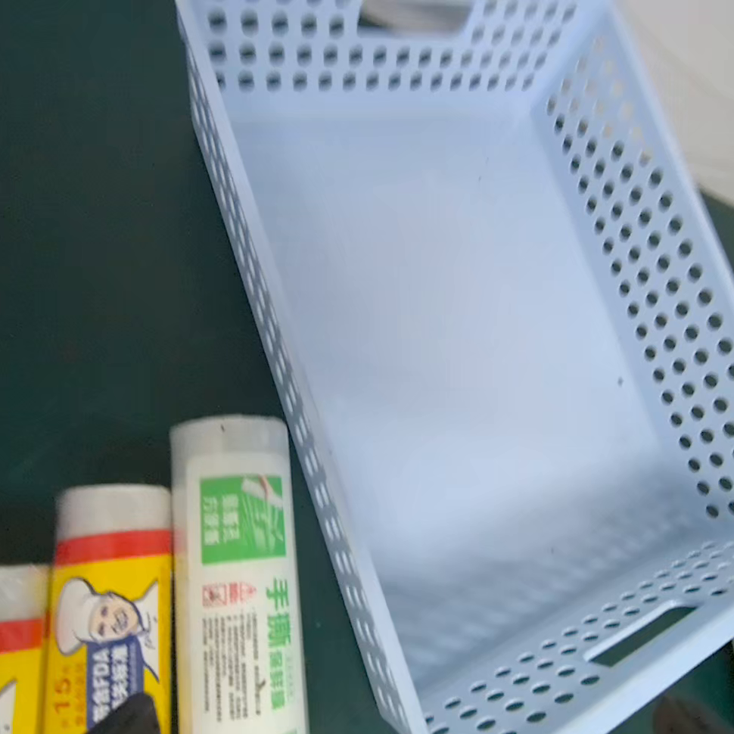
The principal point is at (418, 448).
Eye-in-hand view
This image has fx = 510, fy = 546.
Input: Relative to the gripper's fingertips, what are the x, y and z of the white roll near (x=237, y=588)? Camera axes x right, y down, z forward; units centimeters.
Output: (-6.7, 0.2, 9.6)
